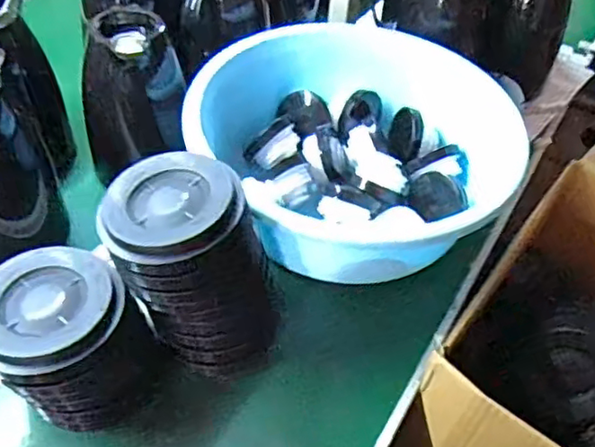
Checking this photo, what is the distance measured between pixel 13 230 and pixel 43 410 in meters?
0.198

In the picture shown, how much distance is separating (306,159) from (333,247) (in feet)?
0.504

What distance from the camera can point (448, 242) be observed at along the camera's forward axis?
66.5 cm

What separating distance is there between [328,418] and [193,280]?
0.653 ft

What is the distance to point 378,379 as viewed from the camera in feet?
2.232

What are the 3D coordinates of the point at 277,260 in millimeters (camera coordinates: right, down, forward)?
(-21, 39, 666)

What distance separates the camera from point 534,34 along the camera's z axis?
89.3 centimetres

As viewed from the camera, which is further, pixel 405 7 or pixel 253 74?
pixel 405 7

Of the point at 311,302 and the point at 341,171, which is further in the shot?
the point at 341,171

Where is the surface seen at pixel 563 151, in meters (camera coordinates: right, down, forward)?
(0.633, -0.171, 1.486)

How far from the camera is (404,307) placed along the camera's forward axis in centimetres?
70.6

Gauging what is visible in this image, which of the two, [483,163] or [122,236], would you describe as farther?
[483,163]

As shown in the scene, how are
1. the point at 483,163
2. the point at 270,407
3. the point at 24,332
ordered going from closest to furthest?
the point at 24,332 → the point at 270,407 → the point at 483,163

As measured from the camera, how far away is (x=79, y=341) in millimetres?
486

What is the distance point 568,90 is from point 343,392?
2.096ft

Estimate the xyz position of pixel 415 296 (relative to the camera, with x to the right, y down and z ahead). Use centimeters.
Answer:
(13.5, 8.3, 71.2)

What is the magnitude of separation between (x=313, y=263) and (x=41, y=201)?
0.300 metres

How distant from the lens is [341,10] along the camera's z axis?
2.956 ft

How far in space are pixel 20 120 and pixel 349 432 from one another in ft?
1.504

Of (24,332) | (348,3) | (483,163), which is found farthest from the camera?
(348,3)

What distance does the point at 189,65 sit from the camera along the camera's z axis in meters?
0.833

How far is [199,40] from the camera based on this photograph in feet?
2.702

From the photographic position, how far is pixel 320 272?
0.665 metres
